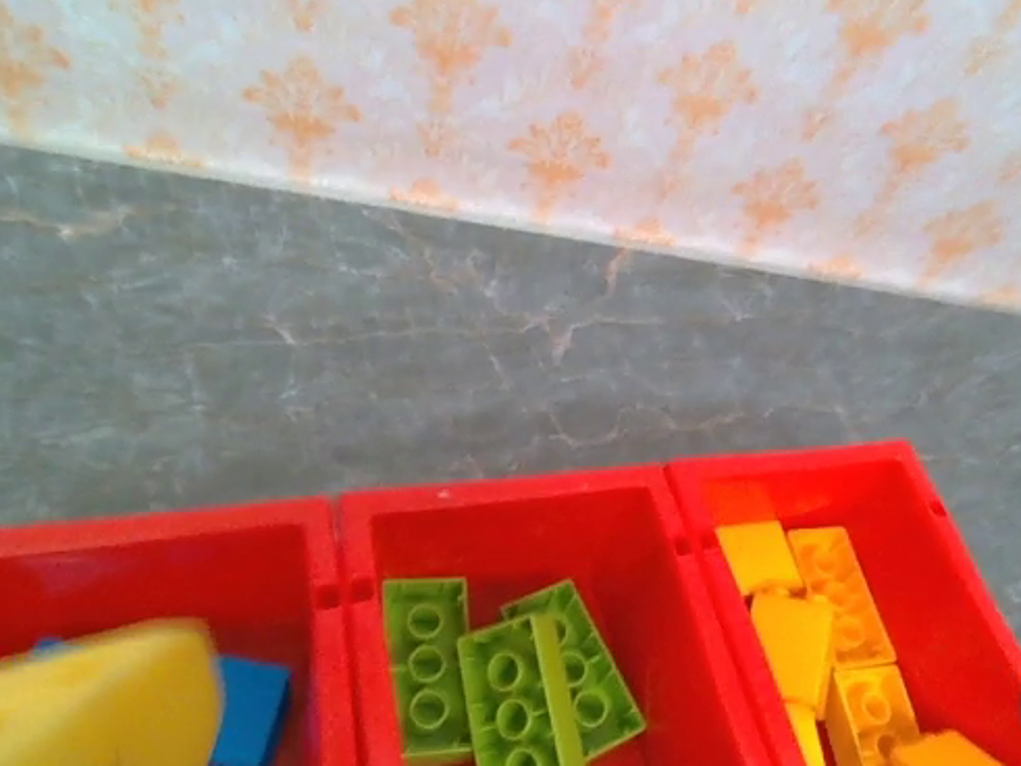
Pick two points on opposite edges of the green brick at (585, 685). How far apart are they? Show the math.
Actual span ≈ 6.3 cm
Edges: (536, 594), (617, 744)
Span in the image = √((617 - 536)² + (744 - 594)²) = 170 px
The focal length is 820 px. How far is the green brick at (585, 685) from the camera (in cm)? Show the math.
Distance = focal length · actual span / span in the image = 820 · 6.3 / 170 = 30.4 cm
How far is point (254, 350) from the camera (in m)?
0.38
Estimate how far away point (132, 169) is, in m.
0.42
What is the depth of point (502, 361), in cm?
42.0
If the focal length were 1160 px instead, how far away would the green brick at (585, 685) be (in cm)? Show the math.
Distance = focal length · actual span / span in the image = 1160 · 6.3 / 170 = 43.0 cm
